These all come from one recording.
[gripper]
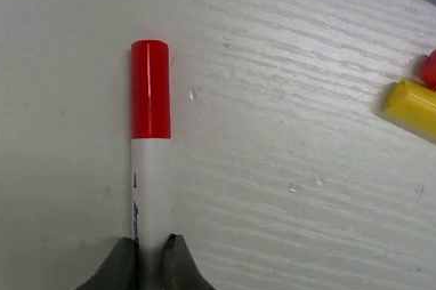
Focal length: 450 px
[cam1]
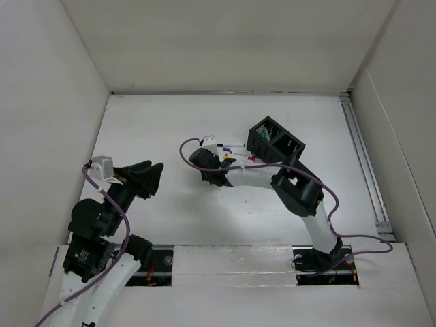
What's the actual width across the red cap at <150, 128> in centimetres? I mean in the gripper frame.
1.2 cm

